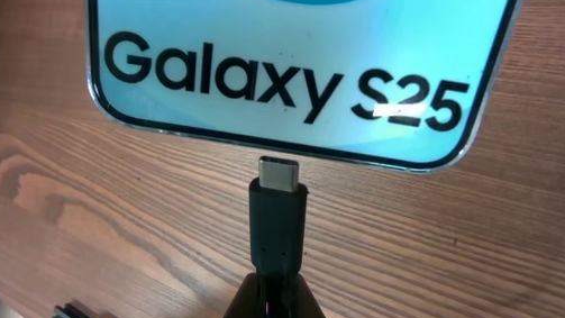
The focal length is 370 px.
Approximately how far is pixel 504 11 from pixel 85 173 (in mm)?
527

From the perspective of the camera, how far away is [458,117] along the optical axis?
2.42 inches

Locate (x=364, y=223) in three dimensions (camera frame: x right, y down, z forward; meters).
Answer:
(0.070, 0.054, 0.311)

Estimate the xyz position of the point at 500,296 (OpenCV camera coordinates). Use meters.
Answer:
(0.155, 0.098, 0.261)

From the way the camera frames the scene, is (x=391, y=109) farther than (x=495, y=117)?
No

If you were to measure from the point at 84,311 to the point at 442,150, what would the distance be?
517mm

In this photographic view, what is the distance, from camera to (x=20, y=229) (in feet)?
1.772

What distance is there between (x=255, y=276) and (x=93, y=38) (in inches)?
2.41

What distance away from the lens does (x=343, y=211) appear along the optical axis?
0.321 m

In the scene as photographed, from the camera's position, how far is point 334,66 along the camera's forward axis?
61 millimetres

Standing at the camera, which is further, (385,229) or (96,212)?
(96,212)

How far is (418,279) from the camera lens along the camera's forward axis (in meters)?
0.287

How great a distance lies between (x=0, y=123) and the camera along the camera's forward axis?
23.99 inches

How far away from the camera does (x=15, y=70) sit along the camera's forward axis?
2.008ft

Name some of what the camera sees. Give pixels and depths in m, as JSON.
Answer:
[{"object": "charger plug", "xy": [279, 219], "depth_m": 0.086}, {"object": "phone", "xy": [290, 80], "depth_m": 0.062}]

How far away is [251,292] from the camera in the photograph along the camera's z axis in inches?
3.10

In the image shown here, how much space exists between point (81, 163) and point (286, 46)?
515 mm

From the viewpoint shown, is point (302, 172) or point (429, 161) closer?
point (429, 161)
